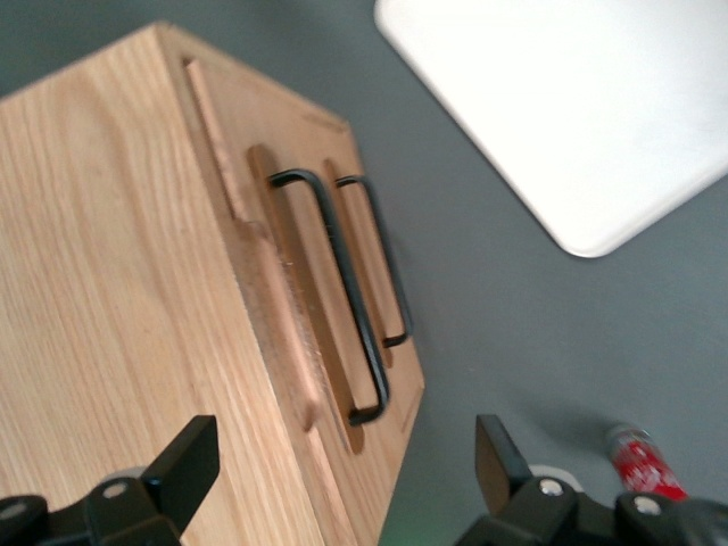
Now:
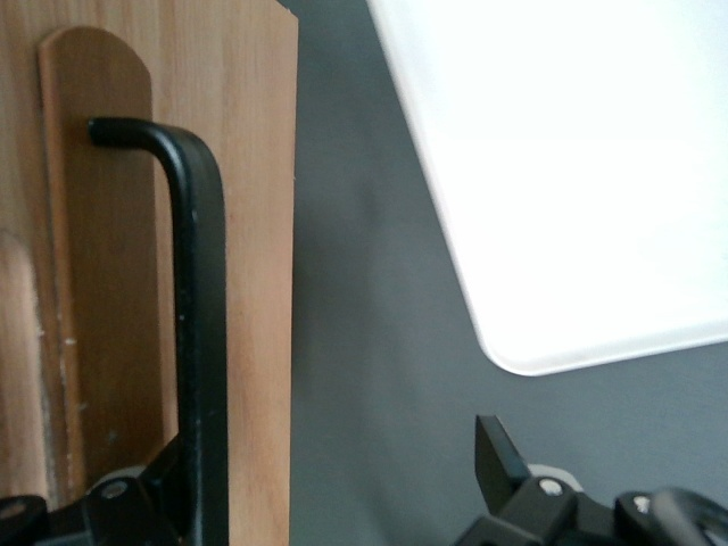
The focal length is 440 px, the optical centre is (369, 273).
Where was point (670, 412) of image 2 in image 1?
[702, 241]
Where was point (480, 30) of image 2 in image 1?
[481, 43]
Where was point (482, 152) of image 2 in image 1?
[511, 120]
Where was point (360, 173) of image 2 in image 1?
[429, 165]
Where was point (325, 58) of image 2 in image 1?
[378, 97]
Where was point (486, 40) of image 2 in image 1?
[487, 48]
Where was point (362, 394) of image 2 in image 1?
[483, 323]
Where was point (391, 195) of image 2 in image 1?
[457, 171]
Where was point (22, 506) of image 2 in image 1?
on the gripper
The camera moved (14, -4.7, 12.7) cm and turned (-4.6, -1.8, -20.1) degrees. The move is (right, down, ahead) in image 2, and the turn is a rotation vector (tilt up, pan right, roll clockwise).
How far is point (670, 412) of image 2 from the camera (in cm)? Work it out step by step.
Same point in image 1: (702, 241)
Lens distortion: small
Corrected for the turn = (702, 241) rotated by (4.6, 1.8, 20.1) degrees = (720, 327)
Shift in y = 327 − 412 = -85 px
Pixels from centre = 327 − 273 = 54 px
Depth = (focal length × move down − pixels from centre × move ahead) / shift = (440 × (-4.7) − 54 × 12.7) / (-85) = (-2068 − 685.8) / (-85) = -2753.8 / (-85) = 32.4 cm
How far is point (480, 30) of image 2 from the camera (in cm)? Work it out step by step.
Same point in image 1: (481, 43)
Lens distortion: small
Corrected for the turn = (481, 43) rotated by (4.6, 1.8, 20.1) degrees = (584, 53)
Shift in x = 584 − 480 = 104 px
Pixels from centre = 584 − 369 = 215 px
Depth = (focal length × move right − pixels from centre × move ahead) / shift = (440 × 14 − 215 × 12.7) / 104 = (6160 − 2730.5) / 104 = 3429.5 / 104 = 33.0 cm
